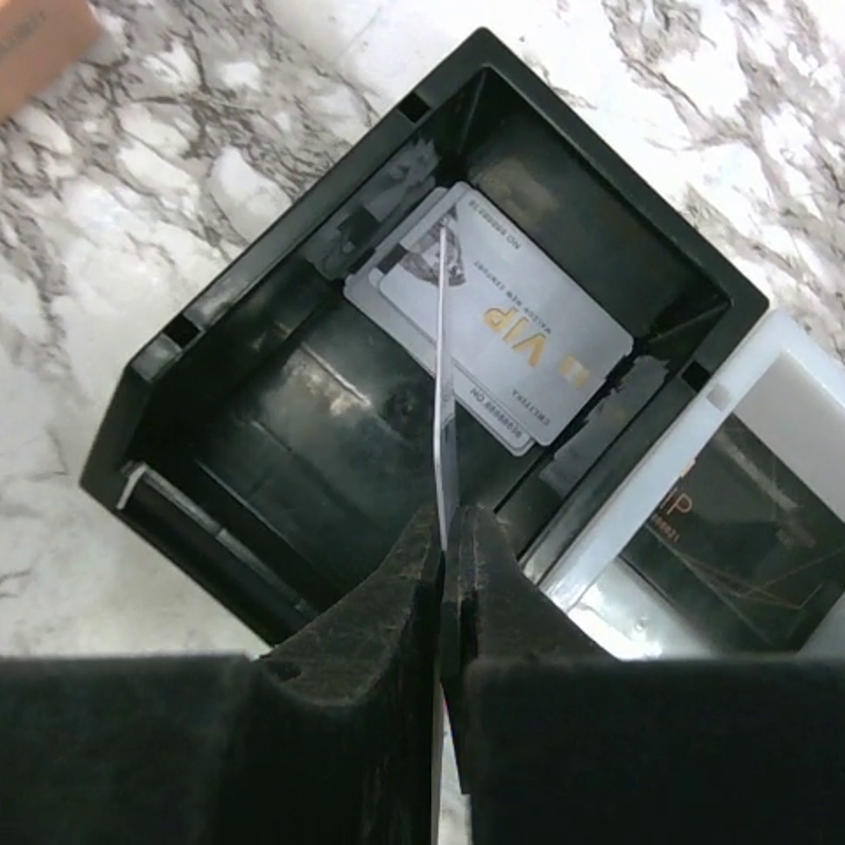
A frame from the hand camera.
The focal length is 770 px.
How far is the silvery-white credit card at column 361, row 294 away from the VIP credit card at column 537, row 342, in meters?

0.067 m

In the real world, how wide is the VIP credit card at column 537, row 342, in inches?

2.1 in

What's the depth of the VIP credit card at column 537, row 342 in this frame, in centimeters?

28.7 cm

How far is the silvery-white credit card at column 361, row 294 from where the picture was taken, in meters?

0.279 m

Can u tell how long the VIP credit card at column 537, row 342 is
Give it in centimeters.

9.1 cm

